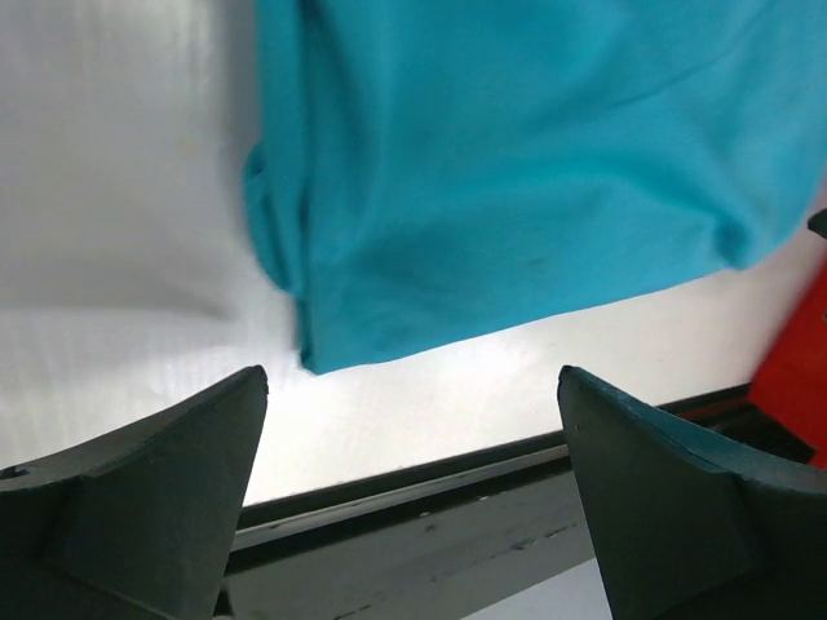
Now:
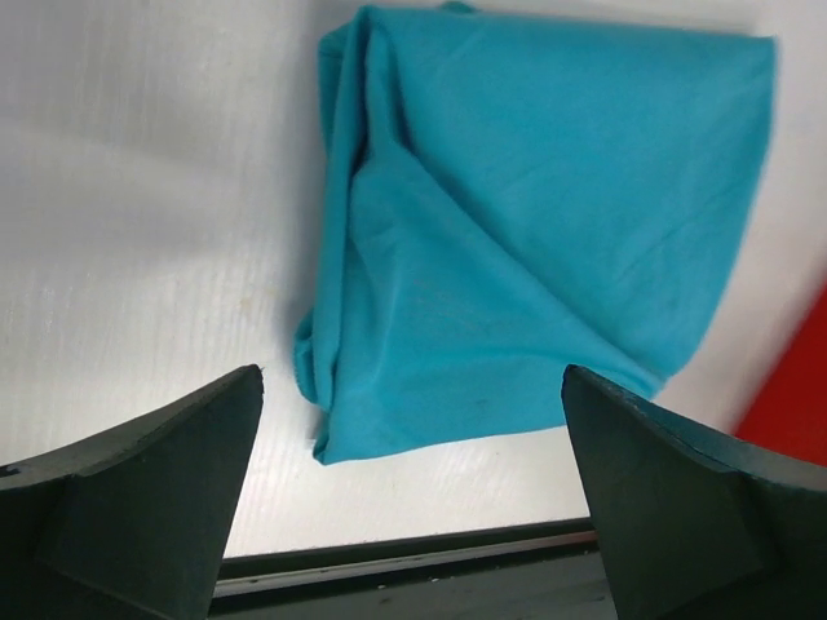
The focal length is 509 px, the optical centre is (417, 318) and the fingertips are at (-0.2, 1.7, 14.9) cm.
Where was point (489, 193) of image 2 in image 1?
out of view
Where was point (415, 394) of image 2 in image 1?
[433, 256]
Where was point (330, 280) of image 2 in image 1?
[282, 80]
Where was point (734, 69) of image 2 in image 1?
out of view
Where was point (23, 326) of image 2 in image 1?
out of view
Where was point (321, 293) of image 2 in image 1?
[271, 103]
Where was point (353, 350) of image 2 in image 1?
[328, 186]
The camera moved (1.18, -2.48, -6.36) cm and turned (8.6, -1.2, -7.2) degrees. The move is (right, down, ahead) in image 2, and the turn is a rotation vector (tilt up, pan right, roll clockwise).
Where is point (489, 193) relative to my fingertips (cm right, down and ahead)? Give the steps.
Match in image 1: out of view, so can't triangulate
Estimated depth ≈ 19.0 cm
Right of the camera = (x - centre x) * depth / focal length = (489 - 417) * 19.0 / 509 = 2.7 cm
Down from the camera = (y - centre y) * depth / focal length = (193 - 318) * 19.0 / 509 = -4.7 cm
From the fingertips = (right, down, depth) - fingertips = (2.7, -4.7, 19.0) - (-0.2, 1.7, 14.9) = (2.9, -6.4, 4.1) cm
If I closed now, would that point be between the fingertips? no
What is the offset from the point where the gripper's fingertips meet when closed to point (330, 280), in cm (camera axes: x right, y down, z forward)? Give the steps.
Match in image 1: (282, 80)
Lens distortion: small
Corrected for the turn = (282, 80) rotated by (-8.6, 1.2, 7.2) degrees = (325, 155)
Shift in y = 155 - 280 = -125 px
Pixels from centre = 155 - 318 = -163 px
Depth = (focal length * move down - pixels from centre * move ahead) / shift = (509 * (-2.48) - (-163) * (-6.36)) / (-125) = (-1262.32 - 1036.68) / (-125) = -2299 / (-125) = 18.4 cm
Right of the camera = (x - centre x) * depth / focal length = (330 - 417) * 18.4 / 509 = -3.1 cm
Down from the camera = (y - centre y) * depth / focal length = (280 - 318) * 18.4 / 509 = -1.4 cm
From the fingertips = (right, down, depth) - fingertips = (-3.1, -1.4, 18.4) - (-0.2, 1.7, 14.9) = (-2.9, -3.1, 3.5) cm
If I closed now, would that point be between the fingertips? no
